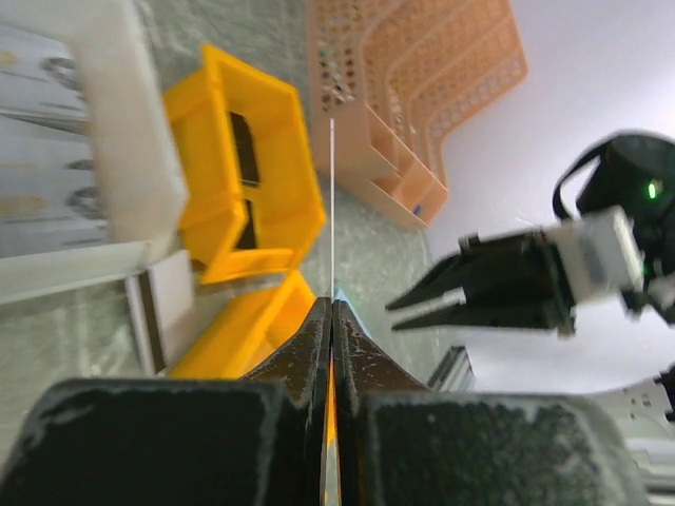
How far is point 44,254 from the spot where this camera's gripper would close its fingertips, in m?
0.172

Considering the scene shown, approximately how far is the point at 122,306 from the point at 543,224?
0.783 meters

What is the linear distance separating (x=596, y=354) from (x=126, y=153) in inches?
35.54

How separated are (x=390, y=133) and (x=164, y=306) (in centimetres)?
41.6

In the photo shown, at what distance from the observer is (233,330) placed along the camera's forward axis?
0.315m

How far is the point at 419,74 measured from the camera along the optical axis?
2.271 feet

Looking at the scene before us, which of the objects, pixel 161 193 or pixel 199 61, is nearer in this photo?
pixel 161 193

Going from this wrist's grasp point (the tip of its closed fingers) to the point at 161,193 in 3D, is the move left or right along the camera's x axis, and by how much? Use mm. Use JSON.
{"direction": "left", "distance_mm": 113}

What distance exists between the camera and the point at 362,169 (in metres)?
0.570

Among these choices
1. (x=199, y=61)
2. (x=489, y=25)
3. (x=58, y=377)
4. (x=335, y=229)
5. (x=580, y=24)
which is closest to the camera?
(x=58, y=377)

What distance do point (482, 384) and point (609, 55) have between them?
2.325 feet

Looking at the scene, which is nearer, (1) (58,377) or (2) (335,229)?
(1) (58,377)

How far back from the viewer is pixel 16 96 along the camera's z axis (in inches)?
9.64

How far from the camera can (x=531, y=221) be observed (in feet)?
2.739

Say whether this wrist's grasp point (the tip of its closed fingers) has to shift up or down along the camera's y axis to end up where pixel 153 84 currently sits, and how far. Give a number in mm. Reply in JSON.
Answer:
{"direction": "up", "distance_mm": 128}

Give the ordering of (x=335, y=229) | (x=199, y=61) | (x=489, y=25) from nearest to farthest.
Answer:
(x=199, y=61) < (x=335, y=229) < (x=489, y=25)

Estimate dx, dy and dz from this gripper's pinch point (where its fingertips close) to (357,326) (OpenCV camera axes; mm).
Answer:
(4, 0, -37)

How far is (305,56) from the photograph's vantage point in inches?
24.05

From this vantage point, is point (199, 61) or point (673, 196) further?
point (199, 61)

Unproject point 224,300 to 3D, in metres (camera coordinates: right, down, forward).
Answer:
(-0.102, 0.041, 0.376)

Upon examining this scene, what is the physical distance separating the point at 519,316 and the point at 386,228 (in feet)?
1.476

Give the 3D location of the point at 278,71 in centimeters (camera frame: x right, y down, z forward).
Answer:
(-7.5, -24.2, 54.0)

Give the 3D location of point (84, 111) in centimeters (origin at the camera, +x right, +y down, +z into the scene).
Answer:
(-17.1, -9.8, 27.8)

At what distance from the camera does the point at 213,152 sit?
0.313 m

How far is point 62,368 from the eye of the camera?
0.252 meters

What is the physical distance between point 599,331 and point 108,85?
0.903m

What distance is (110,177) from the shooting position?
28.3 cm
